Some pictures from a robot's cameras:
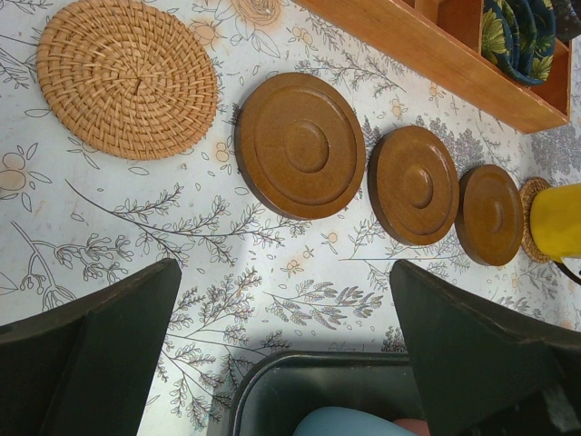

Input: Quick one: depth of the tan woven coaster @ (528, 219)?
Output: 415 millimetres
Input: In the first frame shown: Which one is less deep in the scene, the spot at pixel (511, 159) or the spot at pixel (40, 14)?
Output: the spot at pixel (40, 14)
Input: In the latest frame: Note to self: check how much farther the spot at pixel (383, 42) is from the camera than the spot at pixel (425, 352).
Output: 190 millimetres
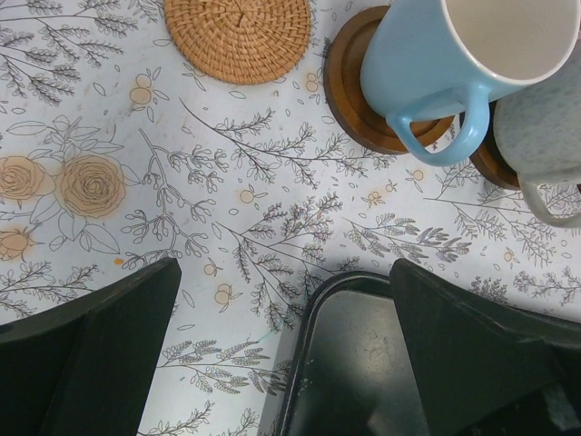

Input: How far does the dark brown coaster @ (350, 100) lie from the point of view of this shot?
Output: 251 millimetres
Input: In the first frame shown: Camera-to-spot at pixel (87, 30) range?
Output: 195 millimetres
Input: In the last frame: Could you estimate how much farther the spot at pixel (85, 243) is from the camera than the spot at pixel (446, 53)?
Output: 54 millimetres
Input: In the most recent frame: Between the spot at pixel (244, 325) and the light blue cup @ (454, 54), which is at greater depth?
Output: the spot at pixel (244, 325)
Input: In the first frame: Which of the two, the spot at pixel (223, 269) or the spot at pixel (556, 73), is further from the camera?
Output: the spot at pixel (556, 73)
